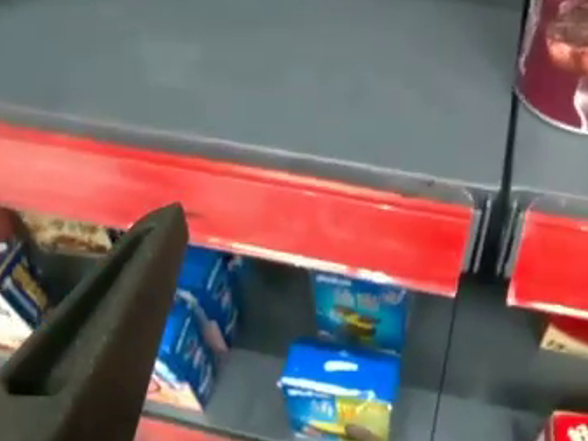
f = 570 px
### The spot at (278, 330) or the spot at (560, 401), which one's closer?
the spot at (560, 401)

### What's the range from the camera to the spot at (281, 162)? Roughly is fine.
24cm

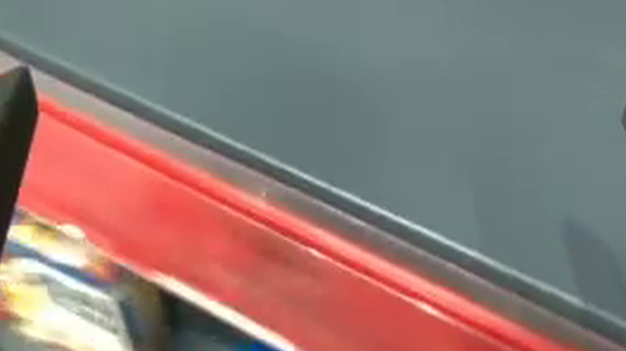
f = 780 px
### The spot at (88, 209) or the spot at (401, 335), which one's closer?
the spot at (401, 335)

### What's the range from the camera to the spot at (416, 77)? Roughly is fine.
20cm

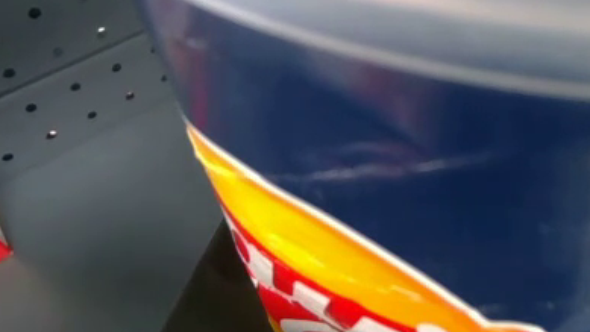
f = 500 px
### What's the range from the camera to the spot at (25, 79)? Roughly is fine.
25cm

